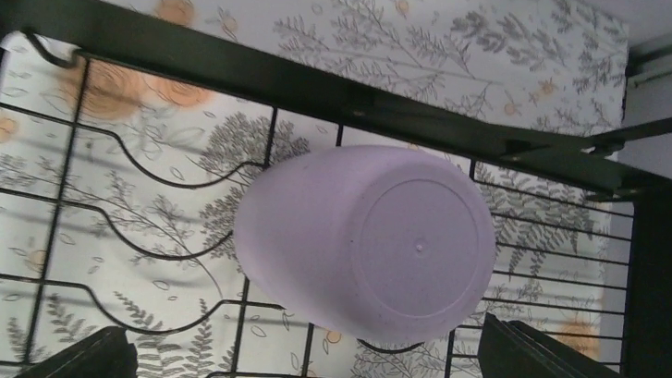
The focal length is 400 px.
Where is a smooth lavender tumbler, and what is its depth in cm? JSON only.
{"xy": [365, 234], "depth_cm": 10.4}
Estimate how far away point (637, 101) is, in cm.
36.0
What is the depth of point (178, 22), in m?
0.22
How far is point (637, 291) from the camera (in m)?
0.30
